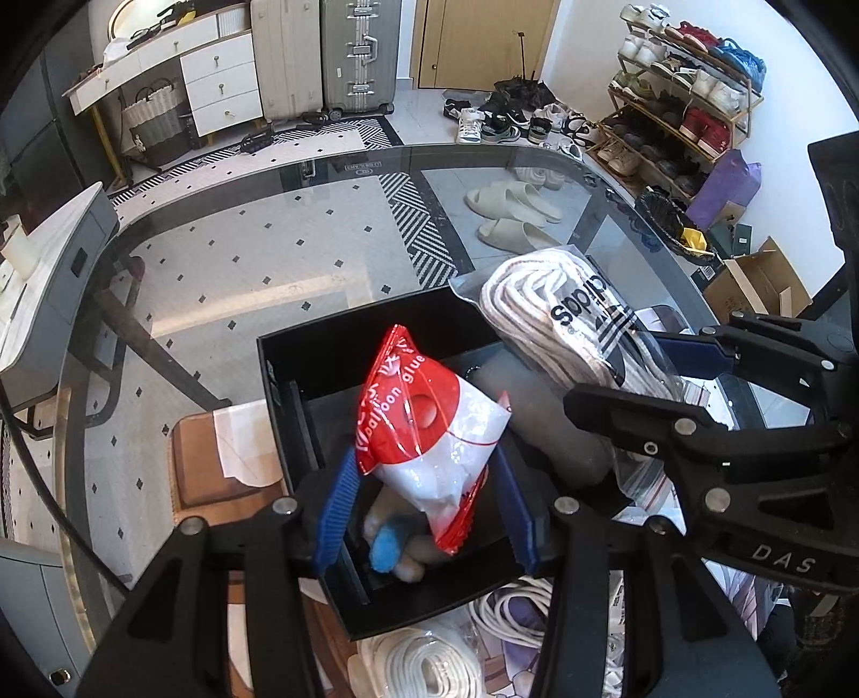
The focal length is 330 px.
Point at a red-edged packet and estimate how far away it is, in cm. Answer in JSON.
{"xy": [428, 432], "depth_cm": 10.6}
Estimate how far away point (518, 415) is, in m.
0.154
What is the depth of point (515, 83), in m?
1.459
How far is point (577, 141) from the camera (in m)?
1.353
